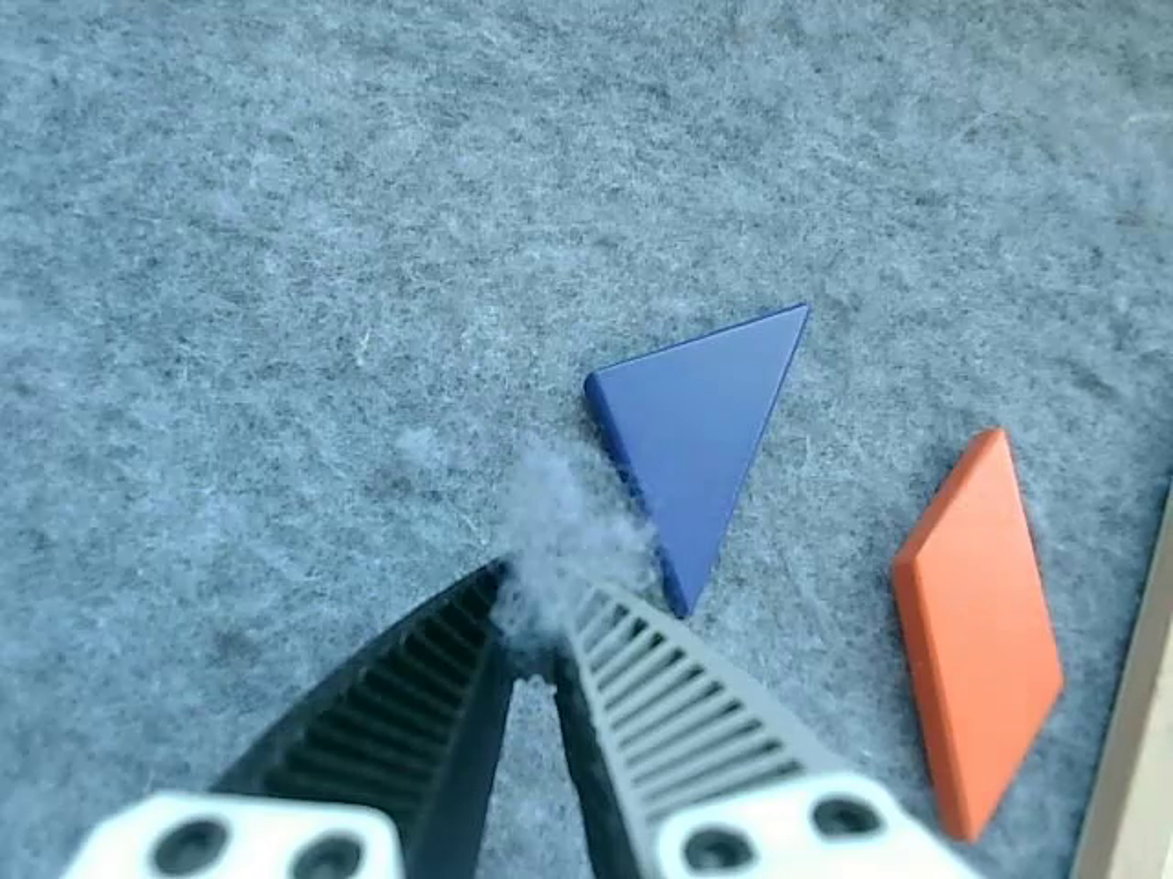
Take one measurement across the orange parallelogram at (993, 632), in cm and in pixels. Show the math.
Actual size ≈ 2.7 cm
Edges: (904, 650), (1051, 621)
Size in the image = √((1051 - 904)² + (650 - 621)²) = 150 px
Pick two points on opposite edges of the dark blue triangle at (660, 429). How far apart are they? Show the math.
Actual size ≈ 3.1 cm
Edges: (587, 402), (752, 463)
Size in the image = √((752 - 587)² + (463 - 402)²) = 176 px
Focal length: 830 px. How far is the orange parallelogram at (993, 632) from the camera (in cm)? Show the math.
Distance = focal length × actual size / size in the image = 830 × 2.7 / 150 = 14.9 cm
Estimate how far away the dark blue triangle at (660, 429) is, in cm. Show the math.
Distance = focal length × actual size / size in the image = 830 × 3.1 / 176 = 14.6 cm
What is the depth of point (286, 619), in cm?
13.7
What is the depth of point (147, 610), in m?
0.134
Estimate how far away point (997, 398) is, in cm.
16.4
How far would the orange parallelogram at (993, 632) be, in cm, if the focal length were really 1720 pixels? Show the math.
Distance = focal length × actual size / size in the image = 1720 × 2.7 / 150 = 31.0 cm
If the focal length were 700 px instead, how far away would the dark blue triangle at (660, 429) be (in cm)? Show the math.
Distance = focal length × actual size / size in the image = 700 × 3.1 / 176 = 12.3 cm
